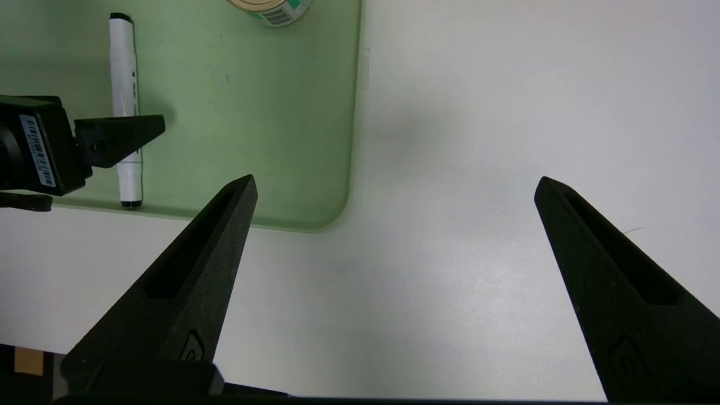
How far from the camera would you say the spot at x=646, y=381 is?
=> 6.9 cm
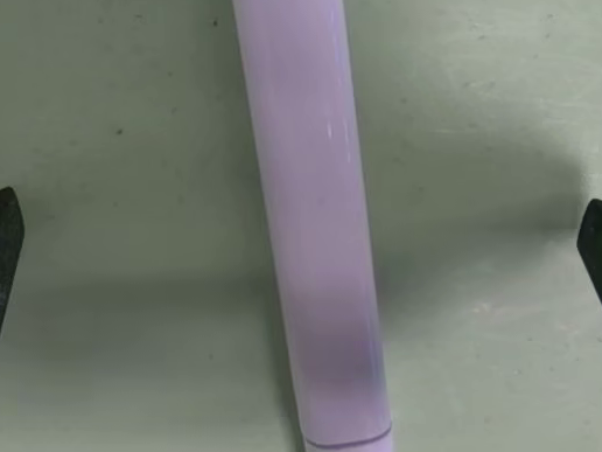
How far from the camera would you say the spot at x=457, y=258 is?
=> 13.7 cm
